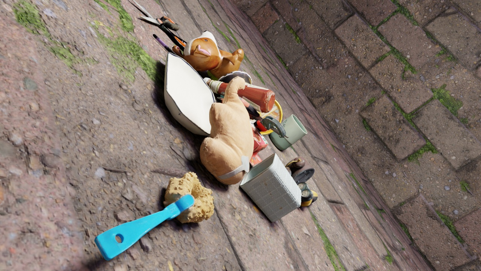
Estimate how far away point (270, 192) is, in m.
0.711
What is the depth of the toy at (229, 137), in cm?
70.1
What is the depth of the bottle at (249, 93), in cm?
90.7
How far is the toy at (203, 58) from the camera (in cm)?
97.4
